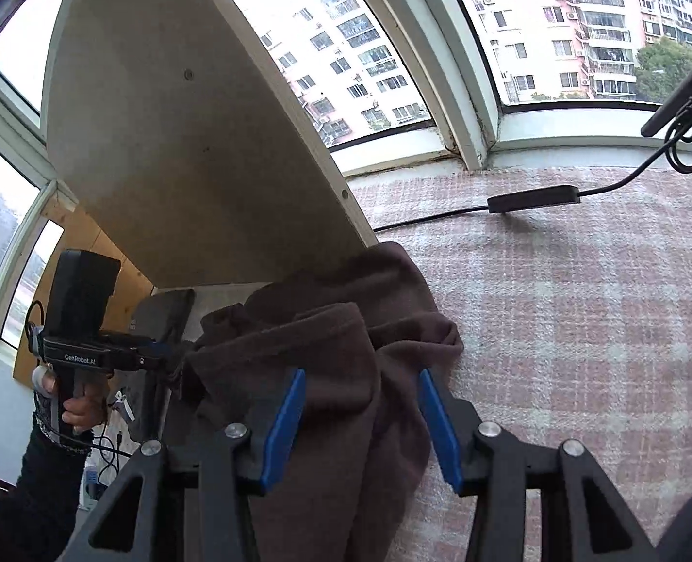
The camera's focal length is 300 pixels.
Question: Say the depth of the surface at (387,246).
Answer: 0.214 m

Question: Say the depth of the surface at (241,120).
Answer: 0.170 m

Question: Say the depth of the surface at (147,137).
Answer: 0.210 m

